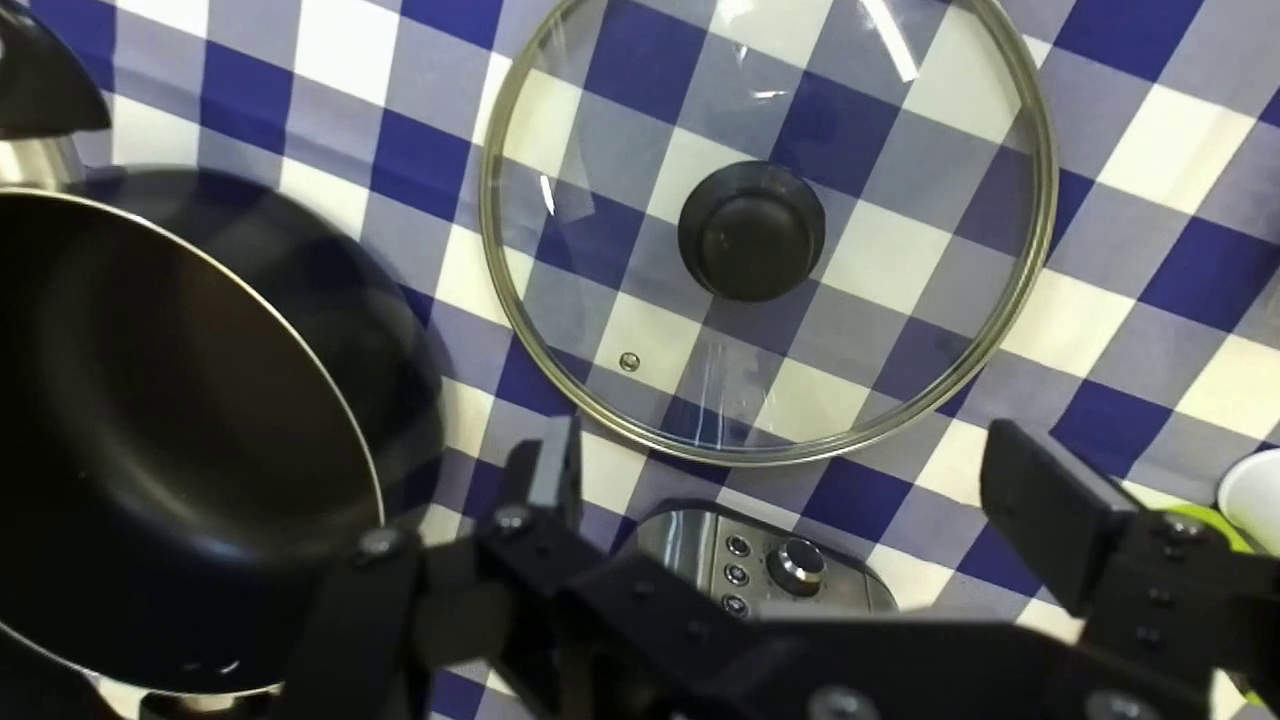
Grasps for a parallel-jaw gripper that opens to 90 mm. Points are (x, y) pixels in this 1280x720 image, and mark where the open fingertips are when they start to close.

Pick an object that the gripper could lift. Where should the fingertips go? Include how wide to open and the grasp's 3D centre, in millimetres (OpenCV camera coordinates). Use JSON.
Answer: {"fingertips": [[657, 228], [850, 218]], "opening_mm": 80, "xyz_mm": [47, -58, 309]}

